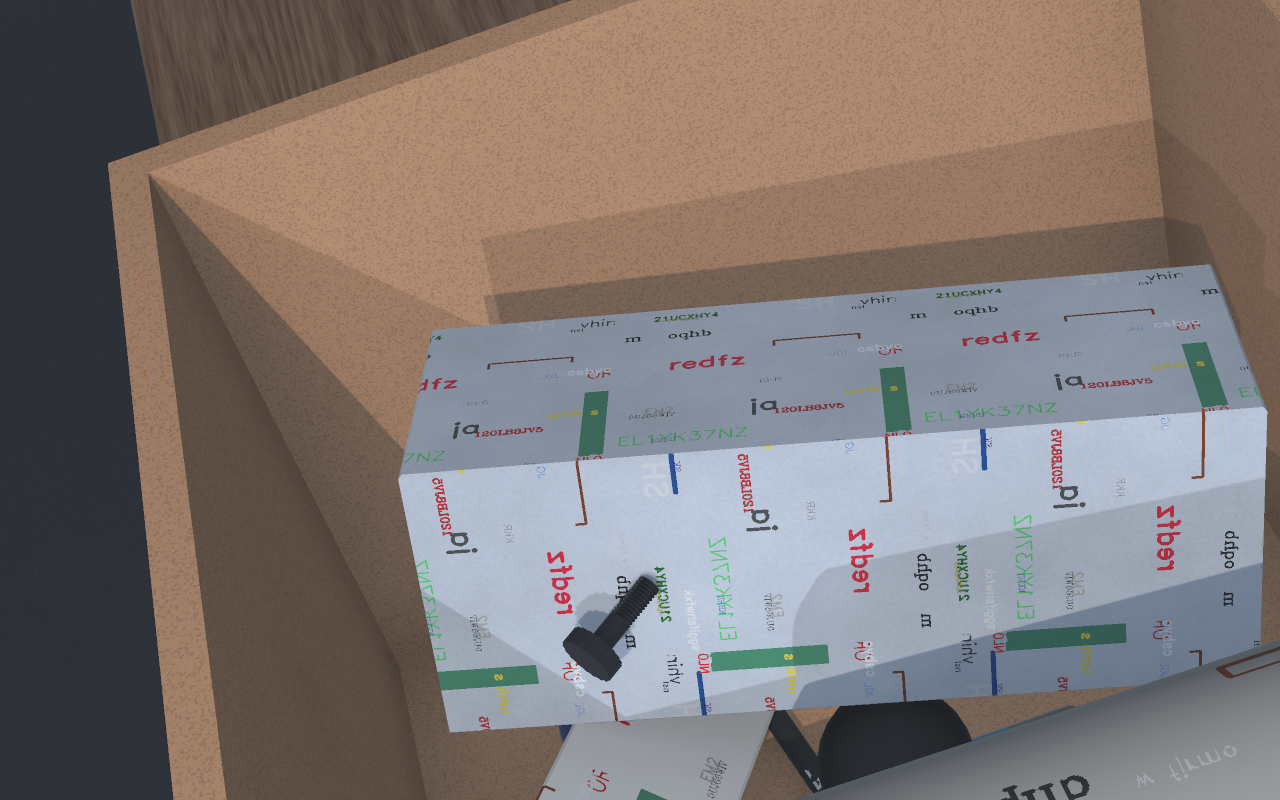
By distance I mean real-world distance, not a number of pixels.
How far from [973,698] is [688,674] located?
0.16 metres

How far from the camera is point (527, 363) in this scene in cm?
57.6

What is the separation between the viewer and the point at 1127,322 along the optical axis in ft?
1.83

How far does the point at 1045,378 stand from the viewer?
0.54 m

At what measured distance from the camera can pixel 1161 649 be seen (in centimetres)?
55.6

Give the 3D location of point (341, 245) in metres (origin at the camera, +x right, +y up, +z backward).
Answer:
(-0.085, 0.044, -0.646)

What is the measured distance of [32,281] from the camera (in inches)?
90.89

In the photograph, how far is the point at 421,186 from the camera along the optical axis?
63.9 centimetres

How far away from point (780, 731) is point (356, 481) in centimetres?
15.1

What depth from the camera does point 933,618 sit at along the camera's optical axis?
55.4 cm

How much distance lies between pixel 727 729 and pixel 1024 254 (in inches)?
7.96

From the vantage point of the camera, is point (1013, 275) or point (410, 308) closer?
point (410, 308)

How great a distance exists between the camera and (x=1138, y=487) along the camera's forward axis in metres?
0.53

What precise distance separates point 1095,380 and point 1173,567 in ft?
0.16

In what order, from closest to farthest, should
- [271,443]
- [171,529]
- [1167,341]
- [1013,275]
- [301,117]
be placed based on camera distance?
[171,529], [1167,341], [301,117], [271,443], [1013,275]

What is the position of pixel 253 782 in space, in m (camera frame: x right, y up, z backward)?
(-0.082, -0.081, -0.484)

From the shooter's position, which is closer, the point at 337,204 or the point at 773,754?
the point at 337,204

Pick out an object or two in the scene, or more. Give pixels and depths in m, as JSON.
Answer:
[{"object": "box", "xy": [840, 498], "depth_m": 0.537}]
